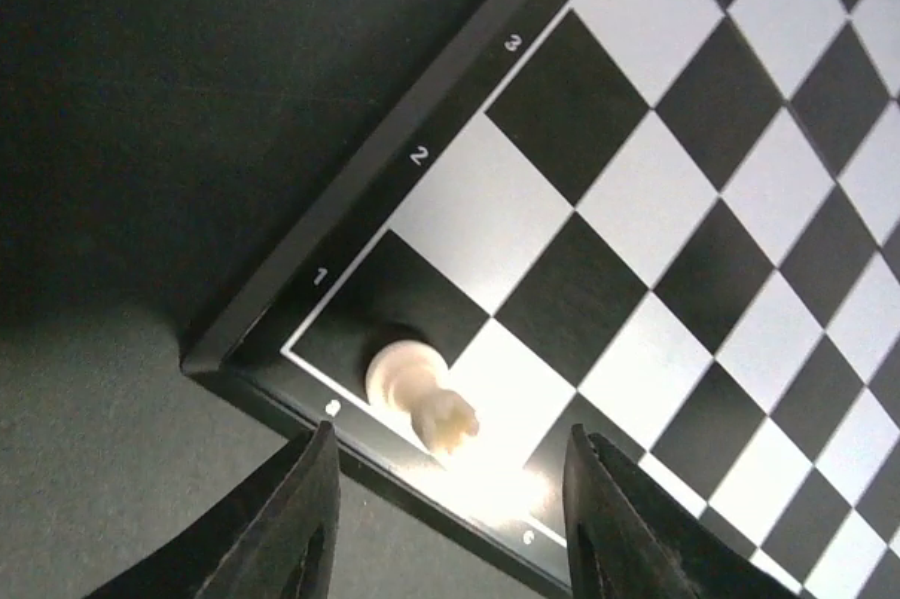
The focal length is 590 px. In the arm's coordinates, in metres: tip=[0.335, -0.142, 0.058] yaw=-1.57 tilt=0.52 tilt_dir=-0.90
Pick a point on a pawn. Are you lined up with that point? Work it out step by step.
Pawn: pixel (406, 375)
Going straight down, the gripper lands at: (445, 453)
Offset right in the image ≈ -0.001 m
Offset up in the image ≈ 0.008 m
Image right, in the arm's axes = (cos(yaw), sin(yaw)) = (cos(-1.57), sin(-1.57)) = (0.001, -1.000)
Image up, in the arm's axes = (-sin(yaw), cos(yaw)) = (1.000, 0.001)
Move = offset right * image right + offset up * image up = -0.001 * (0.001, -1.000) + 0.008 * (1.000, 0.001) = (0.008, 0.001) m
Goal = tip + move = (0.335, -0.142) + (0.008, 0.001) = (0.343, -0.141) m
Length of the move = sqrt(0.008^2 + 0.001^2) = 0.008 m
Lined up (within 0.02 m)? 0.008 < 0.02, so yes
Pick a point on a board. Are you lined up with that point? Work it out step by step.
Board: pixel (637, 204)
Going straight down, the gripper lands at: (445, 453)
Offset right in the image ≈ 0.061 m
Offset up in the image ≈ 0.041 m
Image right, in the arm's axes = (cos(yaw), sin(yaw)) = (cos(-1.57), sin(-1.57)) = (0.001, -1.000)
Image up, in the arm's axes = (-sin(yaw), cos(yaw)) = (1.000, 0.001)
Move = offset right * image right + offset up * image up = 0.061 * (0.001, -1.000) + 0.041 * (1.000, 0.001) = (0.041, -0.061) m
Goal = tip + move = (0.335, -0.142) + (0.041, -0.061) = (0.376, -0.203) m
Length of the move = sqrt(0.041^2 + (-0.061)^2) = 0.073 m
Lined up (within 0.02 m)? 0.073 >= 0.02, so no
